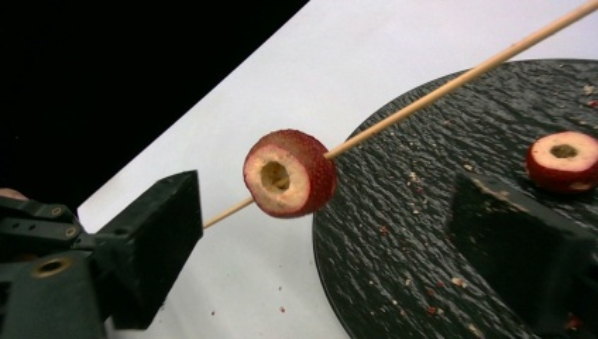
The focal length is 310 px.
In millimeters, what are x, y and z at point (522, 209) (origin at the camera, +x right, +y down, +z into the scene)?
(50, 9, 68)

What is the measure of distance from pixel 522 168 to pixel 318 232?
0.12 metres

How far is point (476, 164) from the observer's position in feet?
0.61

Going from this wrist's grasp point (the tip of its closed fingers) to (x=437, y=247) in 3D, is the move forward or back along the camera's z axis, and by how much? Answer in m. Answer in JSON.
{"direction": "forward", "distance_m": 0.054}

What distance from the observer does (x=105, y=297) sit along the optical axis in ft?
0.20

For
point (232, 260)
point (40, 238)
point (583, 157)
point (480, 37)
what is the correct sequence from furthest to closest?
point (480, 37) → point (232, 260) → point (40, 238) → point (583, 157)

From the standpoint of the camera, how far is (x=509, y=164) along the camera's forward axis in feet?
0.57

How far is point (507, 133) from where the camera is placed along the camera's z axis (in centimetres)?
18.5

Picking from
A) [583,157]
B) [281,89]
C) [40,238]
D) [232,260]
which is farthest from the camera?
[281,89]

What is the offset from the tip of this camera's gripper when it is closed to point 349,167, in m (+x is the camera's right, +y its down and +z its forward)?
(0.027, -0.008, 0.105)

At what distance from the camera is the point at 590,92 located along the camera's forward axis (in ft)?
0.56

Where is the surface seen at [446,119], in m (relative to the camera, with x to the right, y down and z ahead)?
(0.101, -0.034, 0.209)

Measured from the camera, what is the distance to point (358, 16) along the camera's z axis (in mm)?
400

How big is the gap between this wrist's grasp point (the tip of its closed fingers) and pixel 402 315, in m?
0.09

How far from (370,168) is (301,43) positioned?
0.28 m

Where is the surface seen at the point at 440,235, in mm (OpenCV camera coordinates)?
(79, 37, 170)

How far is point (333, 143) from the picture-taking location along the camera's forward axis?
27.1cm

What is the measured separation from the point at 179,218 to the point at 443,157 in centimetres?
17.1

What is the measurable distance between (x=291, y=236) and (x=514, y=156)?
0.499 ft

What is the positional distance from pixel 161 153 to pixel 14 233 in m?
0.26

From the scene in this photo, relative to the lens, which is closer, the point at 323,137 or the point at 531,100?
the point at 531,100

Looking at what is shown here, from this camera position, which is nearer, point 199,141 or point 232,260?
point 232,260

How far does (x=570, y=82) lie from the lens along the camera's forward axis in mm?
178

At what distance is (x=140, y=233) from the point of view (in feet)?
0.21

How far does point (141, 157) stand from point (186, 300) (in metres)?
0.28

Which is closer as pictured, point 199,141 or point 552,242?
point 552,242

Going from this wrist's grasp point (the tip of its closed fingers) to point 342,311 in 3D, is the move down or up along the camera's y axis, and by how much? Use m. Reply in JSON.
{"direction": "down", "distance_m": 0.067}
